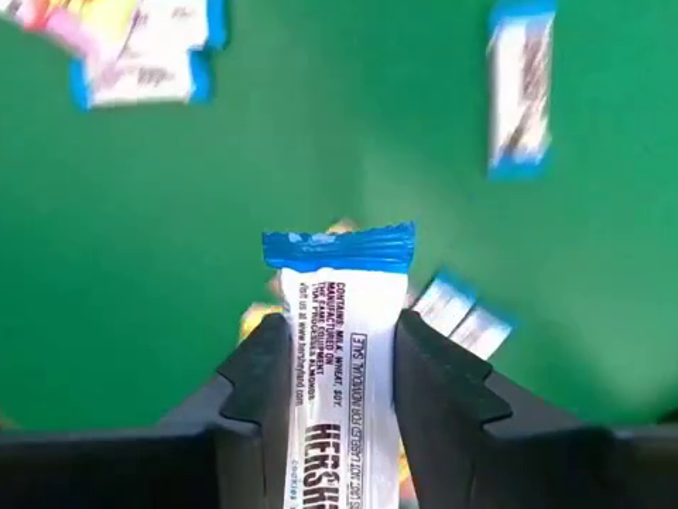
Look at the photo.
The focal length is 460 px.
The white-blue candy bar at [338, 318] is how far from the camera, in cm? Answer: 10 cm.
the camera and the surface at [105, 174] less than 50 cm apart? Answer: Yes.
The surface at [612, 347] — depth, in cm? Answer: 32 cm.
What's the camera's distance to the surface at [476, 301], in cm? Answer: 32 cm.
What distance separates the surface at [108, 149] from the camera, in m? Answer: 0.31 m.
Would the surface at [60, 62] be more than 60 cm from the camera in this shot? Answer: No.
